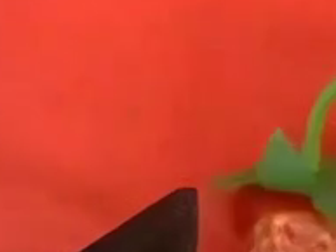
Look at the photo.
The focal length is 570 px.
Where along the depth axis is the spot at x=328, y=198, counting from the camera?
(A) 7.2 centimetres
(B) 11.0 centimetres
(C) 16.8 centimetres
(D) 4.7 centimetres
B
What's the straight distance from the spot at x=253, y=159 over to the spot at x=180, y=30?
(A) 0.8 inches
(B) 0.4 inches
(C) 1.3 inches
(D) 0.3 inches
C
